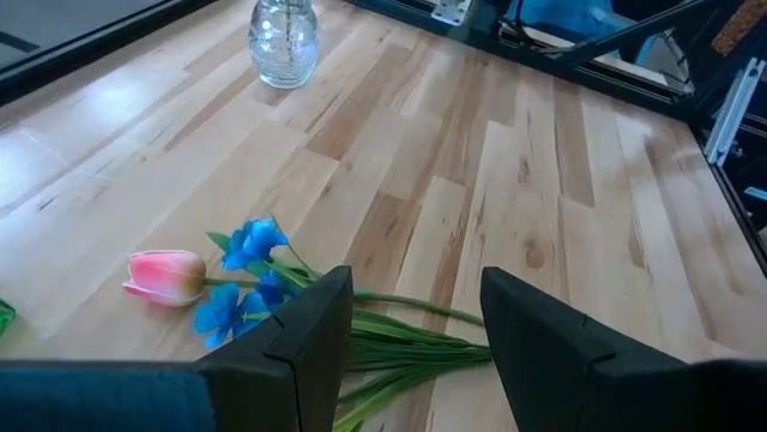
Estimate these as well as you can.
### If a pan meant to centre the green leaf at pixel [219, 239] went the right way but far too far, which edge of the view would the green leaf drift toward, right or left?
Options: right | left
right

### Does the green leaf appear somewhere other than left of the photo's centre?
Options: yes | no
no

